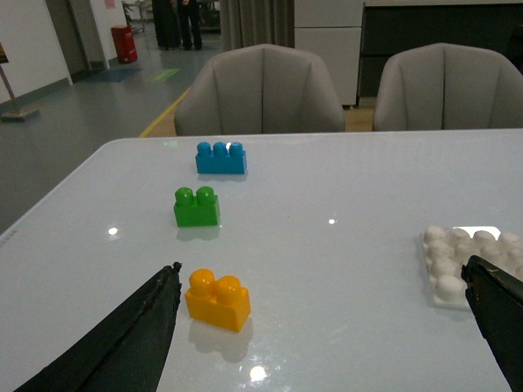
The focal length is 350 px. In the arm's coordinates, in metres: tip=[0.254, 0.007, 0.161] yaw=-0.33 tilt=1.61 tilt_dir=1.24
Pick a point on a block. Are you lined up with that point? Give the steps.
Block: pixel (220, 303)
Where the gripper would land if lowered vertically: below the picture
Error right in the picture ≈ -0.069 m
Error up in the picture ≈ 0.190 m
Picture right, in the arm's axes = (cos(yaw), sin(yaw)) = (cos(-0.33), sin(-0.33)) = (0.946, -0.324)
Picture up, in the arm's axes = (-sin(yaw), cos(yaw)) = (0.324, 0.946)
Move = error right · picture right + error up · picture up = -0.069 · (0.946, -0.324) + 0.190 · (0.324, 0.946) = (-0.004, 0.202) m
Goal = tip + move = (0.254, 0.007) + (-0.004, 0.202) = (0.250, 0.209) m
Length of the move = √((-0.004)² + 0.202²) = 0.202 m
Lined up (within 0.02 m)? 0.202 ≥ 0.02, so no
